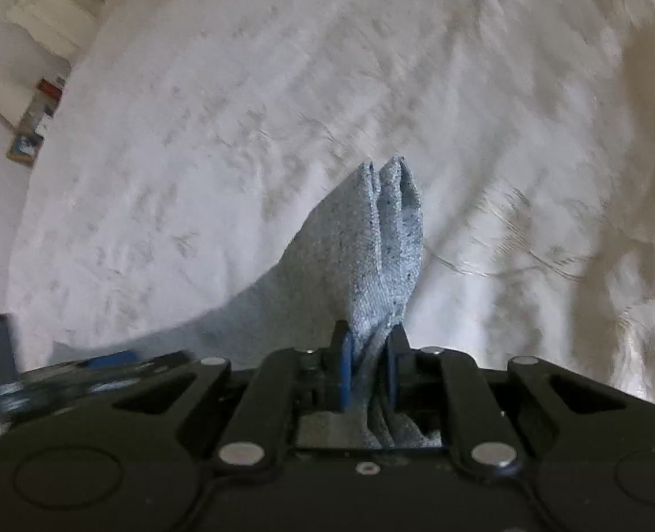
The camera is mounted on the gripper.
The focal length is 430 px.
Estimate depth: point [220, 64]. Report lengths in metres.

0.461

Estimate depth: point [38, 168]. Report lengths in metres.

1.141

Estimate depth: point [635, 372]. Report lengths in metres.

0.131

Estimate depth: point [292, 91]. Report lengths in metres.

0.351

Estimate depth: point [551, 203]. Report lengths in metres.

0.171

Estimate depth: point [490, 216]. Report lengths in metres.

0.188

